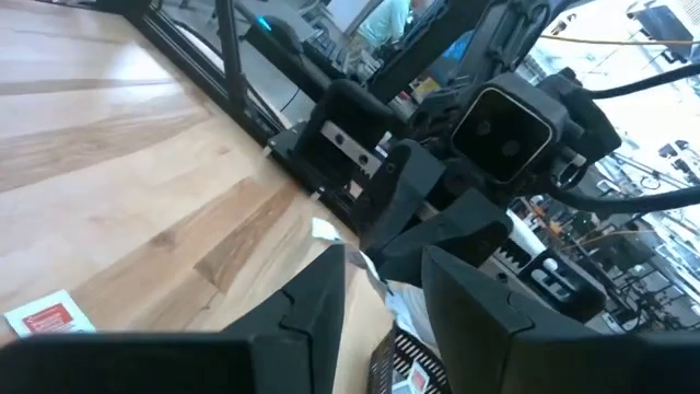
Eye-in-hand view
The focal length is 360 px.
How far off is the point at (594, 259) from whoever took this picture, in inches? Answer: Close to 167.6in.
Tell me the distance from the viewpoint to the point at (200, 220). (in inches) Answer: 14.8in, roughly.
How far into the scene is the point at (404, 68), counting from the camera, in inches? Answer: Around 19.4in.
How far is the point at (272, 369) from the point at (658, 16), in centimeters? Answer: About 457.2cm.
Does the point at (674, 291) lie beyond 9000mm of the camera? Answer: no
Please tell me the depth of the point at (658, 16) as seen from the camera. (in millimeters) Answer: About 3217mm.
